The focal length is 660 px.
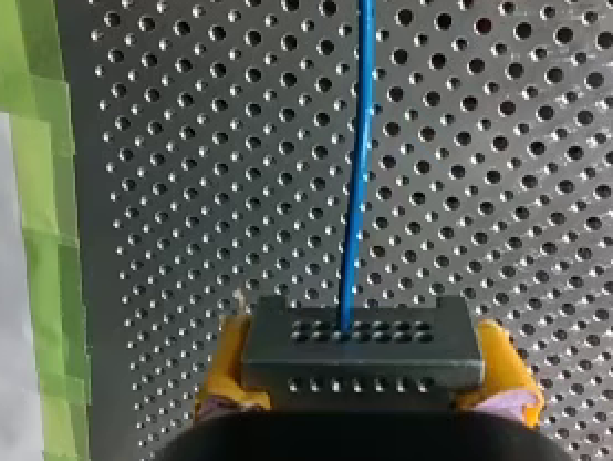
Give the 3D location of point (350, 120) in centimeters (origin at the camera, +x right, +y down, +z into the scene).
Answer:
(2.5, -6.2, 37.6)

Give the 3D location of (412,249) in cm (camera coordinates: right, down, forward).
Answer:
(6.5, 1.2, 40.5)

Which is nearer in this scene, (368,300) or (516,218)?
(516,218)

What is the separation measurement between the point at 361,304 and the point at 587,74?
0.639ft

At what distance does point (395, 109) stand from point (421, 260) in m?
0.097

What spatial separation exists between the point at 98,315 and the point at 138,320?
1.20 inches

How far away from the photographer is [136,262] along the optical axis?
46.2 centimetres

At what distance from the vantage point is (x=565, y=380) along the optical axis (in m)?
0.425

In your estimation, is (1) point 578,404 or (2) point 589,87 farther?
(1) point 578,404

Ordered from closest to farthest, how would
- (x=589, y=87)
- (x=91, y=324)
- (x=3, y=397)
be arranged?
(x=589, y=87) < (x=91, y=324) < (x=3, y=397)

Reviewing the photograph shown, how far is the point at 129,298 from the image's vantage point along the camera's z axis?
47.5 centimetres

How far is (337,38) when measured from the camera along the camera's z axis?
355 millimetres

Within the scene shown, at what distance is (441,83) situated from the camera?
35.3 cm

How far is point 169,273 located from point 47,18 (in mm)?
171

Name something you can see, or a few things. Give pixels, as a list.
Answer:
- connector (364, 331)

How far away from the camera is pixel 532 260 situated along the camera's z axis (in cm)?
39.1

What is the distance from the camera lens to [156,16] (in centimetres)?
37.3

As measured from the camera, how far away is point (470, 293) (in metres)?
0.416
